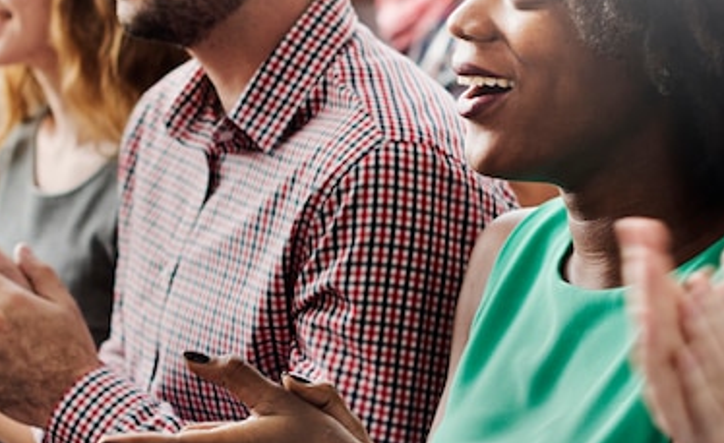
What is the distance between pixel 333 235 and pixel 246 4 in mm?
295

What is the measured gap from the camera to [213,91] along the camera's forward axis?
1643 mm

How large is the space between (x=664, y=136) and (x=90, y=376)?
507 mm

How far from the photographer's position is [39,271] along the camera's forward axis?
1453mm

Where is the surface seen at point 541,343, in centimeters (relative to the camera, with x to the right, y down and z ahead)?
(13, 9, 122)

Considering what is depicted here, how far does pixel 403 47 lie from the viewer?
2201 mm

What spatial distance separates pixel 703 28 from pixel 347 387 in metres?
0.41

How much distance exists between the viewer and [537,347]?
1217 mm

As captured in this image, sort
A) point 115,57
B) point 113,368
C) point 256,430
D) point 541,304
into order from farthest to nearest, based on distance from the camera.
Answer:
point 115,57
point 113,368
point 541,304
point 256,430

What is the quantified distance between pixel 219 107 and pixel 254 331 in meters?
0.30

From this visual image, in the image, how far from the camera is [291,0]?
5.17ft

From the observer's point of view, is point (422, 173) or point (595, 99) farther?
point (422, 173)

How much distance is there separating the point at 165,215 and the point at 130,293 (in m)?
0.09

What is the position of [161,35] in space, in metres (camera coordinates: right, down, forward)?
(-0.19, -0.17, 1.58)

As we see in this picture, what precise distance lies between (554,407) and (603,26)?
10.3 inches

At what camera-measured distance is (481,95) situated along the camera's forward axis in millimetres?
1205

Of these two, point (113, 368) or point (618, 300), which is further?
point (113, 368)

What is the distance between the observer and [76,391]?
4.48 ft

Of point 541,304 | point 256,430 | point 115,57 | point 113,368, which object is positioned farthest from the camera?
point 115,57

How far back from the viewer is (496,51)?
1193 millimetres

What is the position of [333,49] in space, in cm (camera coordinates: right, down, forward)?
(-3, -15, 152)

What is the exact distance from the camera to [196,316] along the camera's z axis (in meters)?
1.49

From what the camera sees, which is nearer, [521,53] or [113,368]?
[521,53]
